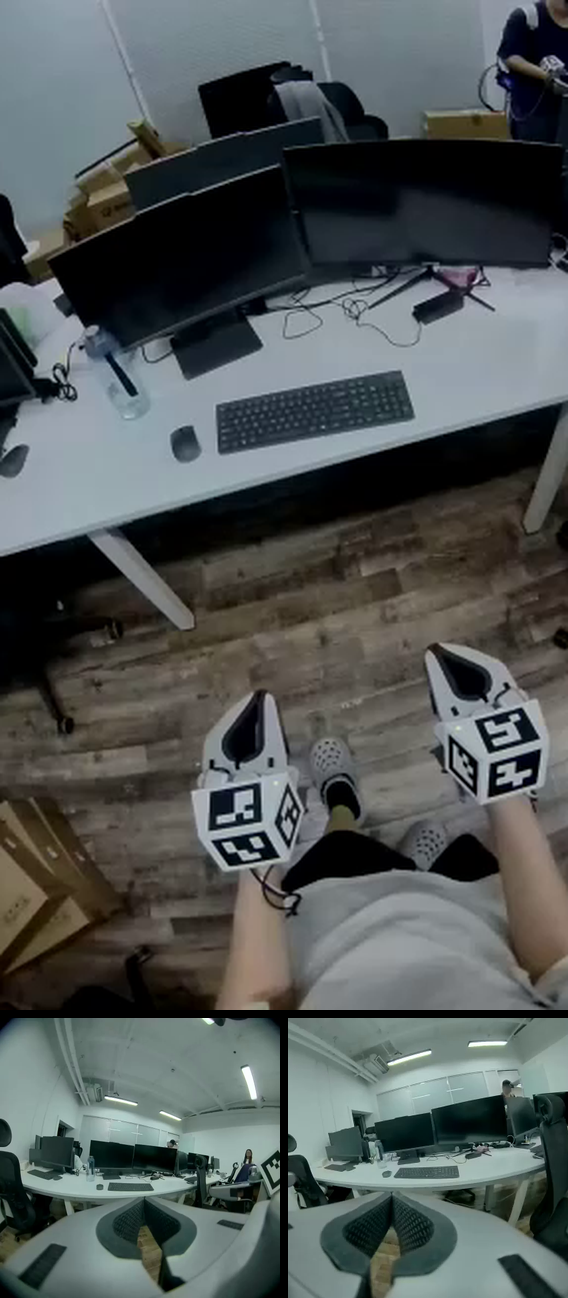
Q: What distance is there between the mouse at [387, 1172] and the surface at [327, 1211]? Roughly is fine.
A: 79 centimeters
Q: The mouse at [387, 1172] closer than the surface at [353, 1152]?
A: yep
Q: Which one's nearer, the surface at [447, 1105] or the surface at [448, 1175]?
A: the surface at [448, 1175]
Q: I want to know how far the surface at [415, 1045] is from the camera. Roughly is fine.
A: 250 centimeters
Q: Distance of the surface at [417, 1154] from the lens? Roughly is fine.
A: 118 centimeters
Q: From the camera's point of view, which is nearer: the surface at [327, 1211] or the surface at [333, 1136]?
A: the surface at [327, 1211]
Q: Please estimate how far the surface at [415, 1045] lies from the surface at [353, 1152]. Roughly is fine.
A: 382 centimeters
